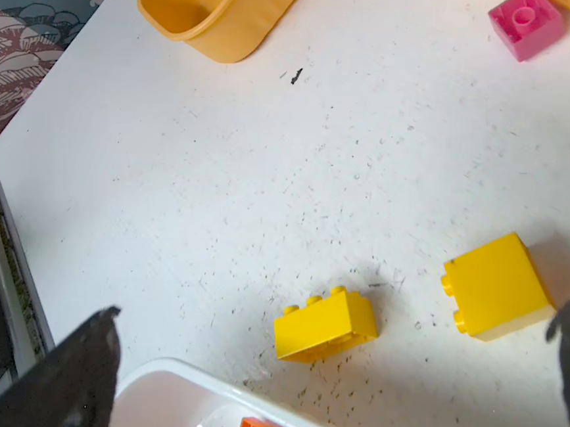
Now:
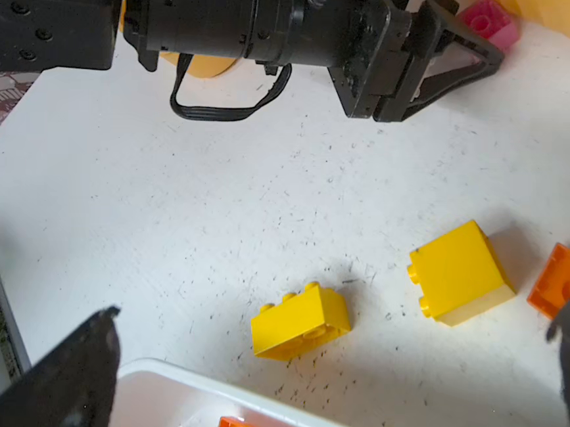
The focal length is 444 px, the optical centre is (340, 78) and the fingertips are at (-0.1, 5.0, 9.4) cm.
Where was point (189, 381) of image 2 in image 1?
[203, 383]
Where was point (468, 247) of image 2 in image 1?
[508, 261]
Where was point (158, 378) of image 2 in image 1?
[173, 376]
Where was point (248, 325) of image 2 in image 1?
[271, 324]
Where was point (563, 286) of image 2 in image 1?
out of view
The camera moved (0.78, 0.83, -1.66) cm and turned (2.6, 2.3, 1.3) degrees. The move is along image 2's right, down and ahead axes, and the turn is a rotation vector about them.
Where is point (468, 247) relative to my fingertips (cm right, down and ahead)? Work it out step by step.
Same point in image 1: (508, 261)
Lens distortion: small
Without the rotation = (508, 261) rotated by (-2.6, -2.3, -1.3) degrees = (495, 278)
Parallax in y = 278 - 247 = 31 px
Pixels from centre = 278 - 78 = 200 px
Depth = (focal length * move down - pixels from centre * move ahead) / parallax = (444 * 0.83 - 200 * (-1.66)) / 31 = (368.52 - (-332)) / 31 = 700.52 / 31 = 22.6 cm
Right of the camera ~ 6.5 cm
Down from the camera ~ 8.1 cm
Offset = (right, down, depth) - fingertips = (6.5, 8.1, 22.6) - (-0.1, 5.0, 9.4) = (6.6, 3.1, 13.2) cm
If I closed now, would that point be between the fingertips? no
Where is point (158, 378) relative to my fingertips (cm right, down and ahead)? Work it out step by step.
Same point in image 1: (173, 376)
Lens distortion: small
Without the rotation = (173, 376) rotated by (-2.6, -2.3, -1.3) degrees = (154, 416)
Parallax in y = 416 - 378 = 38 px
Pixels from centre = 416 - 78 = 338 px
Depth = (focal length * move down - pixels from centre * move ahead) / parallax = (444 * 0.83 - 338 * (-1.66)) / 38 = (368.52 - (-561.08)) / 38 = 929.6 / 38 = 24.5 cm
Right of the camera ~ -10.1 cm
Down from the camera ~ 15.6 cm
Offset = (right, down, depth) - fingertips = (-10.1, 15.6, 24.5) - (-0.1, 5.0, 9.4) = (-10.0, 10.6, 15.1) cm
If I closed now, would that point be between the fingertips? no
